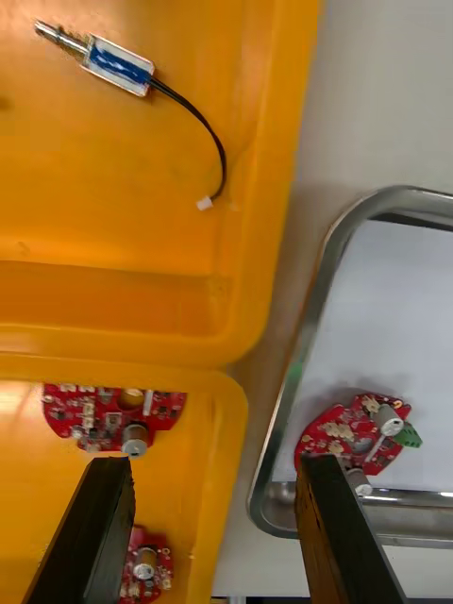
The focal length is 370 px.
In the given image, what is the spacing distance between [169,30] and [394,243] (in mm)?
167

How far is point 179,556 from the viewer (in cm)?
31.0

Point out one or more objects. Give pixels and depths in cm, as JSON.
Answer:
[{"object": "tray", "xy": [377, 340], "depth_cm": 24.6}, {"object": "black lead", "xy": [119, 66], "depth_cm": 16.7}]

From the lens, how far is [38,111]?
0.18m

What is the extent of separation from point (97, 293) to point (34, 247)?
0.05 m

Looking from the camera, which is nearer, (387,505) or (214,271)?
(214,271)

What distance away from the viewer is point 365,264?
0.736 feet

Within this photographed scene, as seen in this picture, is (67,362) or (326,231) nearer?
(67,362)

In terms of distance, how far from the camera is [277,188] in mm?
141

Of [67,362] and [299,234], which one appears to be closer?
[67,362]

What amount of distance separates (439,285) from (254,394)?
0.14 metres

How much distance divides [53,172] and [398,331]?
0.23 metres

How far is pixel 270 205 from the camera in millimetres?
144

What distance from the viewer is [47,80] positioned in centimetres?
18.0

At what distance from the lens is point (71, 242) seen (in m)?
0.21

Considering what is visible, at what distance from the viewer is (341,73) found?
0.19 metres

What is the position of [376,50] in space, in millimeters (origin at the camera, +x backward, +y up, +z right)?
(-184, 122, 79)

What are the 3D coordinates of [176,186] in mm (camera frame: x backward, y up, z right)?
(-202, 58, -23)
